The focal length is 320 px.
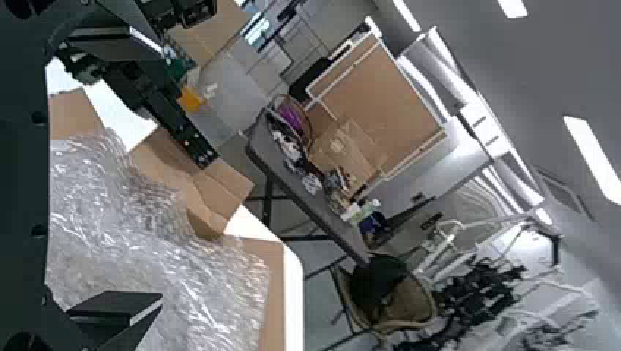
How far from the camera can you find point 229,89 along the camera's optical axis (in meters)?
3.225

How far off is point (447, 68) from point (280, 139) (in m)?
3.307

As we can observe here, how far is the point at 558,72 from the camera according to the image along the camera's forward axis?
2815mm

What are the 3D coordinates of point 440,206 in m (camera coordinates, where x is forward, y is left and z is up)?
(4.542, -1.781, -0.472)

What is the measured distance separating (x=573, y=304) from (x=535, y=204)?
206.4 centimetres

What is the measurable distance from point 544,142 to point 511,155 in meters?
0.596

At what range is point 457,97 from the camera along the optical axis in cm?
411.6

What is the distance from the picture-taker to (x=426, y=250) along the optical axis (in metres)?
3.553

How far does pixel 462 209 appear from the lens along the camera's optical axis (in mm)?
4540

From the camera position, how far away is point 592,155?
10.616ft

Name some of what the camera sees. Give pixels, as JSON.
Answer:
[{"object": "bubble wrap", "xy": [169, 271]}]

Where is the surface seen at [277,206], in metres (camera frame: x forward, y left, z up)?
(2.332, 0.278, -0.241)

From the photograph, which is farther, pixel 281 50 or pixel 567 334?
pixel 281 50

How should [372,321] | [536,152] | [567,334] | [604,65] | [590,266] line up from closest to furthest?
[372,321] → [604,65] → [567,334] → [536,152] → [590,266]

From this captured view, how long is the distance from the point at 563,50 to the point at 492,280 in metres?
1.970

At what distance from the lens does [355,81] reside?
132.64 inches

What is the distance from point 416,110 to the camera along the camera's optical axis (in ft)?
11.543

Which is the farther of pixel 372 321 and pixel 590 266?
pixel 590 266
